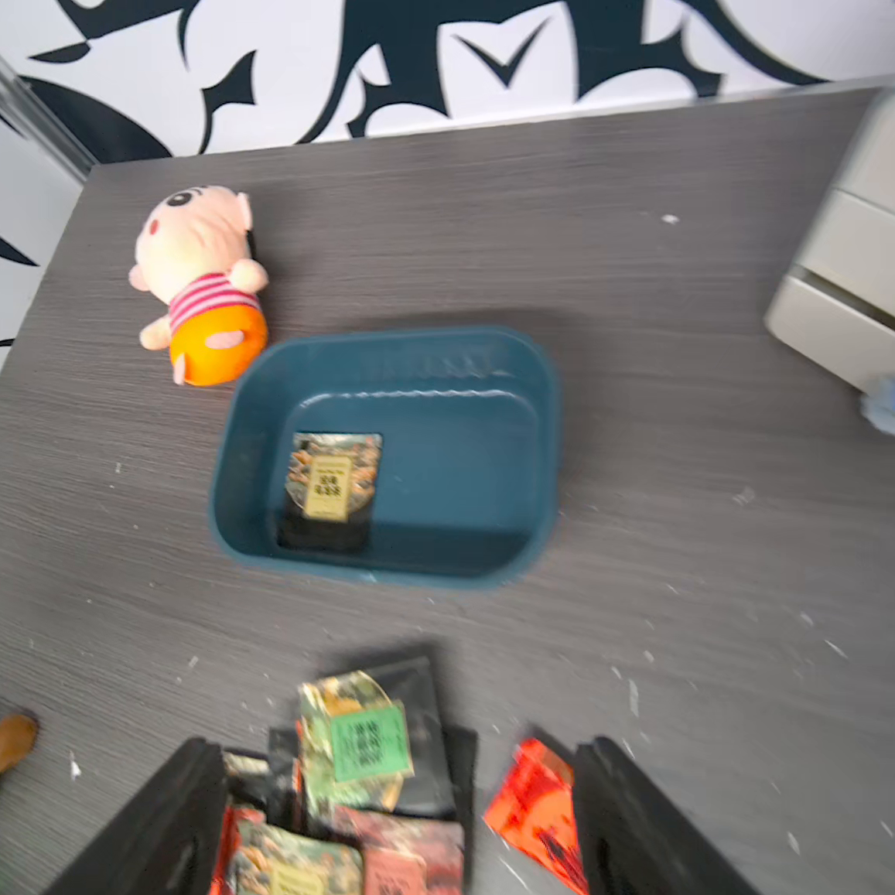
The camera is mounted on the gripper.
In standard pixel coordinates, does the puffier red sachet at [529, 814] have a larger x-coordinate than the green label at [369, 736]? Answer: yes
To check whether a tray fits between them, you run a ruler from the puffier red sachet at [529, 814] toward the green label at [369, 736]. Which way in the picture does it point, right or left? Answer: left
